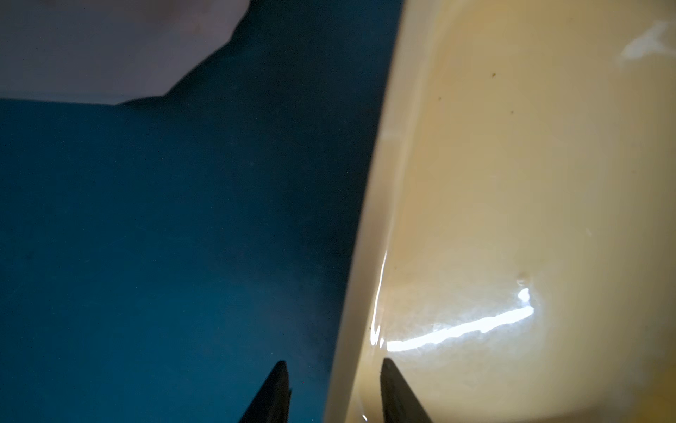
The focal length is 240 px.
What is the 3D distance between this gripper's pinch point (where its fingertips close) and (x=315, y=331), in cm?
3.5

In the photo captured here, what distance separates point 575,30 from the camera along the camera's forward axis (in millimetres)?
86

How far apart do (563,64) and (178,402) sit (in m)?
0.255

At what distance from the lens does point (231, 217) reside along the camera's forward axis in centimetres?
11.7

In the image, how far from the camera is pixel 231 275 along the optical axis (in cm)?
12.5

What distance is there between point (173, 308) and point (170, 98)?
10.3 centimetres

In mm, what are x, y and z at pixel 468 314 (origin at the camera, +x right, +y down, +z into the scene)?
(66, 43, 117)

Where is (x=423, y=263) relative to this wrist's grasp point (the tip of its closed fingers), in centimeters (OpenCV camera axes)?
(4.2, -3.2, 1.7)

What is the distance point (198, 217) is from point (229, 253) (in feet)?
0.073

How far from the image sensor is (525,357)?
0.394 feet

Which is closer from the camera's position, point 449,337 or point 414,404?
point 414,404

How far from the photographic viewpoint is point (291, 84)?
10.0 centimetres

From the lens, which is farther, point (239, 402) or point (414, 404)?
point (239, 402)

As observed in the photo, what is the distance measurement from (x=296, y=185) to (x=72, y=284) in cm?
14.5

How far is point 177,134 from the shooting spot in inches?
4.31

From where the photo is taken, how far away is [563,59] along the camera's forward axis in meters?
0.088

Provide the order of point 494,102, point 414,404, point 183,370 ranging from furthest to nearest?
point 183,370, point 494,102, point 414,404

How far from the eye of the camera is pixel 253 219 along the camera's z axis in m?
0.117

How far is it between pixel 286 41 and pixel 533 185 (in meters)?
0.117

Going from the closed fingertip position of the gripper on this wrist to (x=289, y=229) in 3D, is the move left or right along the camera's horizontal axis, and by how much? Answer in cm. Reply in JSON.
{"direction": "left", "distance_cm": 2.3}

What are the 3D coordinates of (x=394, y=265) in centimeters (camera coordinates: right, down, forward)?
(2.9, 2.0, 11.4)

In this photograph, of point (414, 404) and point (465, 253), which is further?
point (465, 253)

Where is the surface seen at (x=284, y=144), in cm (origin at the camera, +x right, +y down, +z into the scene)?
(-2.3, -3.3, 10.7)

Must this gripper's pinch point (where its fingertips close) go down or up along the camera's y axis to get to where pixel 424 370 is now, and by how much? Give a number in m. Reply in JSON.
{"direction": "down", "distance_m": 0.023}

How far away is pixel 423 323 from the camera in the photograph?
11.9cm

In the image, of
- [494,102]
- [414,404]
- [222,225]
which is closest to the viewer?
[414,404]

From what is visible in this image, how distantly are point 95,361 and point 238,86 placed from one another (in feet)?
0.598
